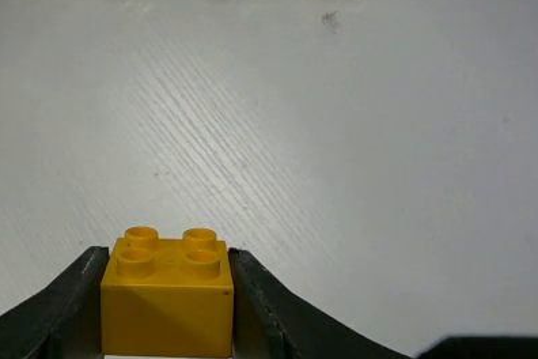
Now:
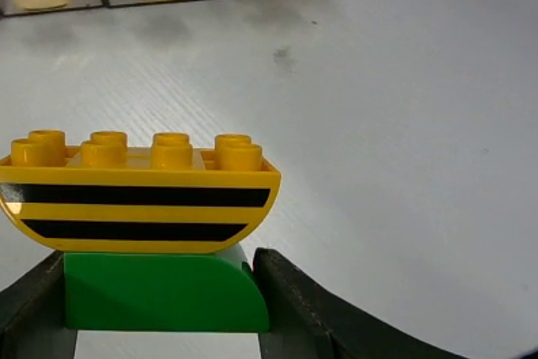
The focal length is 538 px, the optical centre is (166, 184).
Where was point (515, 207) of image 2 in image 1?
[529, 173]
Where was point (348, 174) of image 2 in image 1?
[378, 129]
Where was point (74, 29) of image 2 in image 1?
out of view
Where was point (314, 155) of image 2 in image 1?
[349, 109]
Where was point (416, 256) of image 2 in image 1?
[432, 206]
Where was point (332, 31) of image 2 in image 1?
[377, 2]
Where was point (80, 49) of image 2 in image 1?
out of view
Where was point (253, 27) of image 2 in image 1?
out of view
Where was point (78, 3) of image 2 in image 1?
out of view
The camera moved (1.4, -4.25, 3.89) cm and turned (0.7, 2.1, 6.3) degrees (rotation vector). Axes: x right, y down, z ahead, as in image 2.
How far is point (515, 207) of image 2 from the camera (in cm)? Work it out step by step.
Same point in image 1: (529, 173)
Lens distortion: small
Corrected for the turn = (529, 173) rotated by (-0.7, -2.1, -6.3) degrees = (498, 142)
Shift in y = 142 − 207 = -65 px
Pixels from centre = 142 − 184 = -42 px
Depth = (focal length × move down − pixels from centre × move ahead) / shift = (538 × (-4.25) − (-42) × 3.89) / (-65) = (-2286.5 − (-163.38)) / (-65) = -2123.12 / (-65) = 32.7 cm
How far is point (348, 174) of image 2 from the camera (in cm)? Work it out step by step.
Same point in image 1: (378, 129)
Lens distortion: small
Corrected for the turn = (378, 129) rotated by (-0.7, -2.1, -6.3) degrees = (348, 115)
Shift in y = 115 − 174 = -59 px
Pixels from centre = 115 − 184 = -69 px
Depth = (focal length × move down − pixels from centre × move ahead) / shift = (538 × (-4.25) − (-69) × 3.89) / (-59) = (-2286.5 − (-268.41)) / (-59) = -2018.09 / (-59) = 34.2 cm
